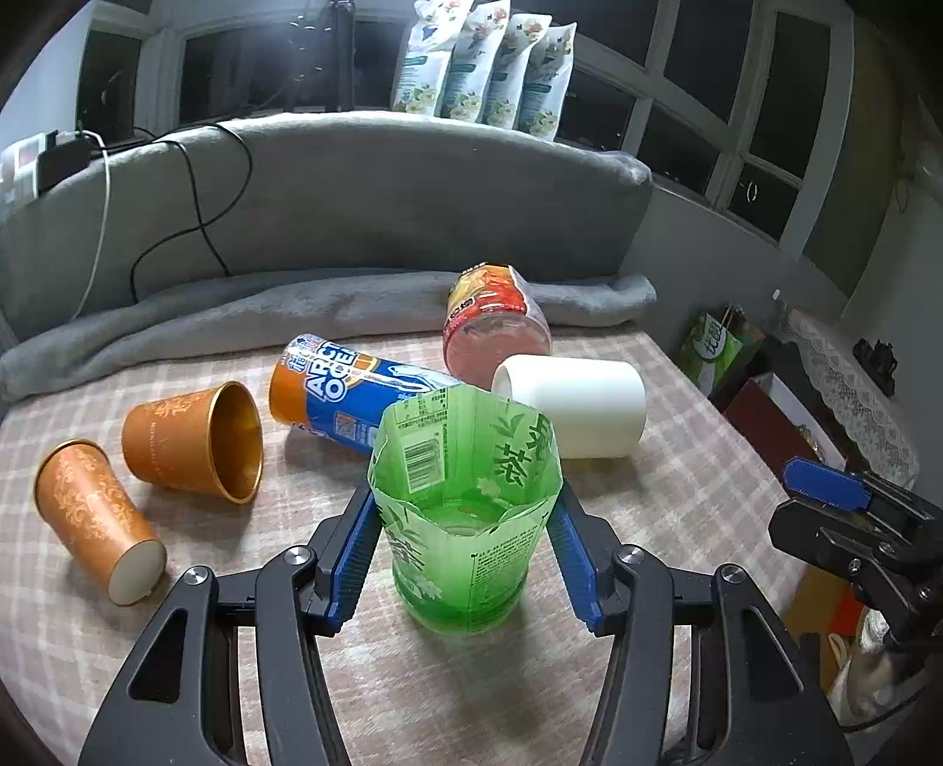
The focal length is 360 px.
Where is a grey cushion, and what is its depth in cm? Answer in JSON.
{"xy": [355, 195], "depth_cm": 27.9}
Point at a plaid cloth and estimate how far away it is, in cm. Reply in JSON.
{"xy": [678, 530], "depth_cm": 22.6}
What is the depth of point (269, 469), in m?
0.21
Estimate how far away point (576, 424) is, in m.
0.22
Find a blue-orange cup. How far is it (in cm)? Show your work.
Position in the image: (355, 393)
Edge pixels: (345, 445), (371, 356)
Size in pixels = √((371 - 345)² + (445 - 356)²) = 93 px
Physical size ≈ 5.6 cm
Depth = focal length × physical size / size in pixels = 360 × 5.6 / 93 = 21.7 cm
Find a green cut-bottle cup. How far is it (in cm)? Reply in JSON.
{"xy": [462, 519], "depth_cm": 15.0}
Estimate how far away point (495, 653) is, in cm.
15.4
